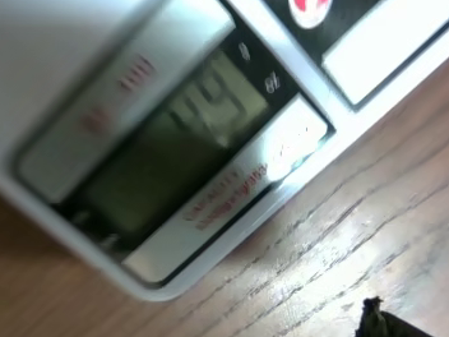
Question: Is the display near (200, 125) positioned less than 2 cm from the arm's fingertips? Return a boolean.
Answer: false

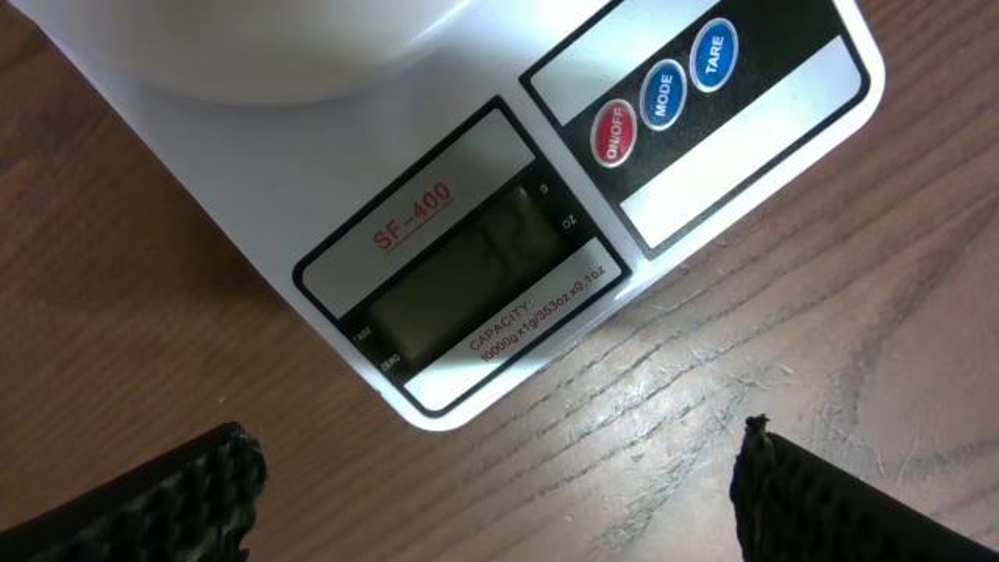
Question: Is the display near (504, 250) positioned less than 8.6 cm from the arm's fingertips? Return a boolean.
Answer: true

